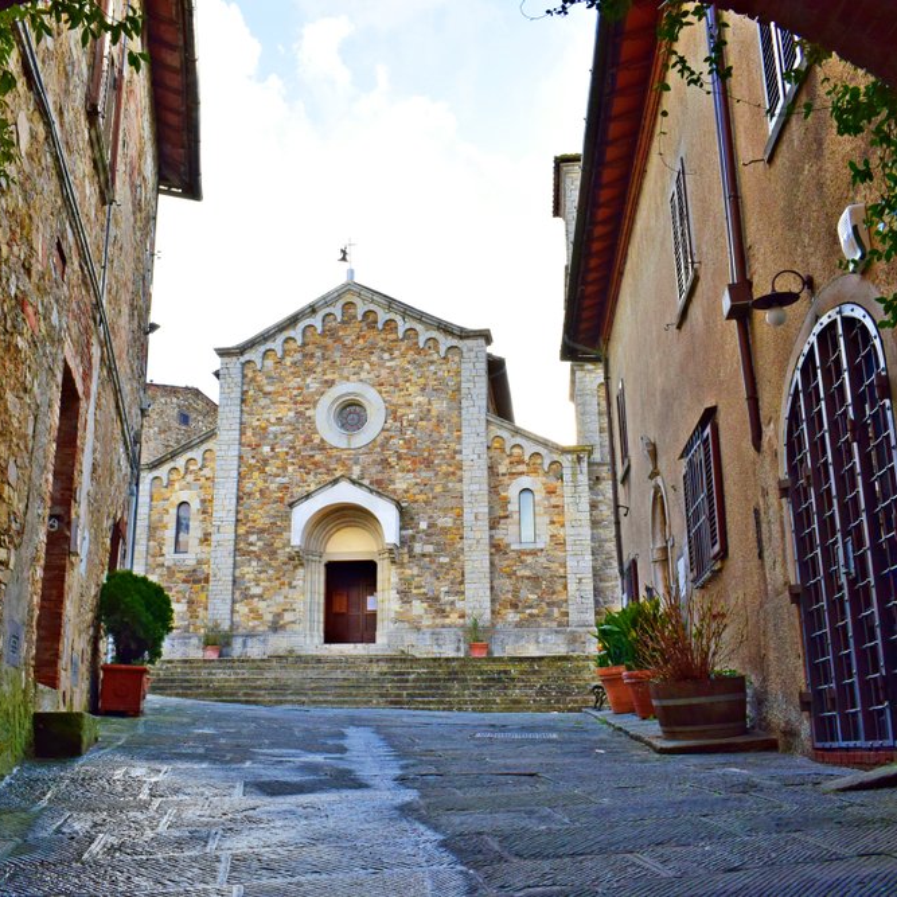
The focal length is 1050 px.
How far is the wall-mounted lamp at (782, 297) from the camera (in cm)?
561.3
